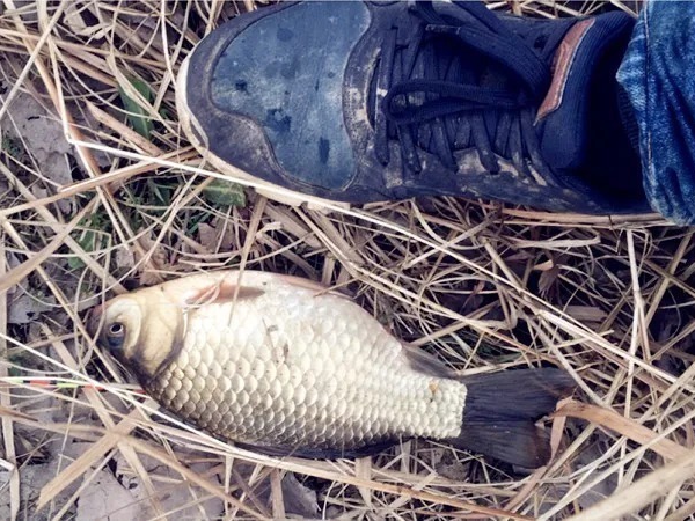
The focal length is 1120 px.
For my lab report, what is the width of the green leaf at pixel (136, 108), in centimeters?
1.6 cm.
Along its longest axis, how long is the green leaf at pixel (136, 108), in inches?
1.3 in.
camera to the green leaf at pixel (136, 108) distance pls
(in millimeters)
635 mm.
